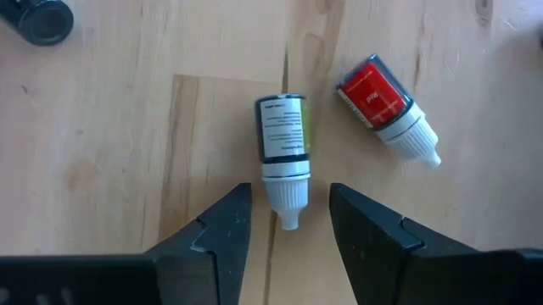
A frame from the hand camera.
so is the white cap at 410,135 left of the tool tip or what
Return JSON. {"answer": false}
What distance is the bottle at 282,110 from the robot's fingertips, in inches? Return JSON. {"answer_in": 1.4}
